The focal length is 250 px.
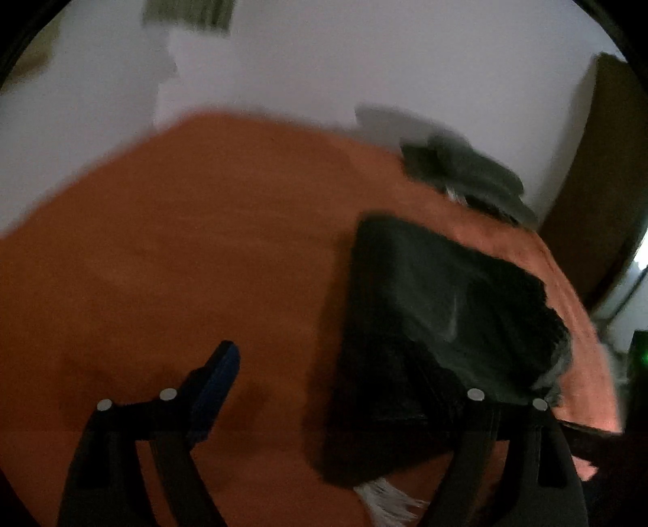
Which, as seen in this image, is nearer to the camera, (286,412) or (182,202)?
(286,412)

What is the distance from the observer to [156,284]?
0.15 meters

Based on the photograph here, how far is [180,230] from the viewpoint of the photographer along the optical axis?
185 mm

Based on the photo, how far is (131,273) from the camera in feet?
0.50

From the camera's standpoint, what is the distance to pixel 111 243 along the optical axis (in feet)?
0.54

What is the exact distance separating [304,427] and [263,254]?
0.412 ft

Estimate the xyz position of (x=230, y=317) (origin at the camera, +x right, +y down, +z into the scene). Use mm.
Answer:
(-60, 30, 151)

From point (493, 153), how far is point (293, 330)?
666 millimetres

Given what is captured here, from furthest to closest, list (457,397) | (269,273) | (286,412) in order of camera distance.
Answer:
1. (269,273)
2. (286,412)
3. (457,397)

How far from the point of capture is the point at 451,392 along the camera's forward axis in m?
0.07

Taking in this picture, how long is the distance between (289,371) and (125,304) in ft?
0.42

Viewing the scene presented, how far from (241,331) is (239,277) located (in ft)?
0.14

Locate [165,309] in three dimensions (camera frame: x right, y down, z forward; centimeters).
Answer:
(-10.8, 2.6, 14.3)

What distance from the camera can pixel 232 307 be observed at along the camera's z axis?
0.15 meters

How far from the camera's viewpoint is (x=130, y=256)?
0.16 metres

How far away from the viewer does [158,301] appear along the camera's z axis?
0.15m
